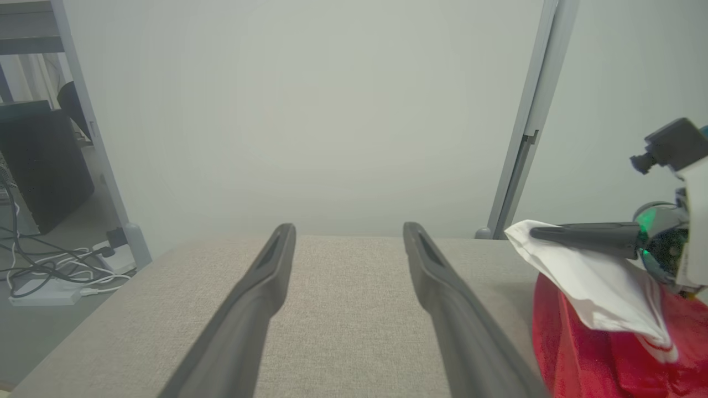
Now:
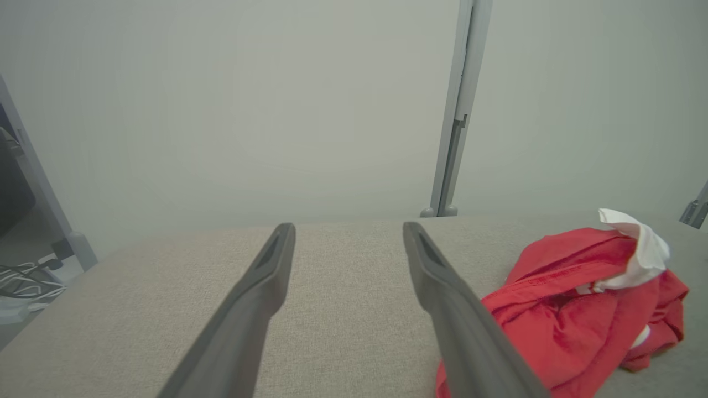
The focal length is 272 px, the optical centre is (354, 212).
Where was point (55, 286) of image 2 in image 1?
[106, 273]
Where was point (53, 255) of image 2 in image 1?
[107, 243]
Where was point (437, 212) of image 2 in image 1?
[493, 234]
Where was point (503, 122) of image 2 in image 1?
[578, 141]
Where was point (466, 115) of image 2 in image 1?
[537, 130]
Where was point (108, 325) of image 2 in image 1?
[168, 330]
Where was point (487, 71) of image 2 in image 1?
[565, 85]
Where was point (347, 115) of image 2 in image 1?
[408, 124]
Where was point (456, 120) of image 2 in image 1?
[525, 136]
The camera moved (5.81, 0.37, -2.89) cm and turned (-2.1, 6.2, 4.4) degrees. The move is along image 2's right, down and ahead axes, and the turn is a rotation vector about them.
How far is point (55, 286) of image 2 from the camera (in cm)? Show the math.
In image 1: (106, 273)
Lens distortion: too large to triangulate
Estimated depth: about 83.4 cm
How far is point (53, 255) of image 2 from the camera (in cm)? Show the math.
In image 1: (107, 243)
Lens distortion: too large to triangulate
Estimated depth: about 93.8 cm
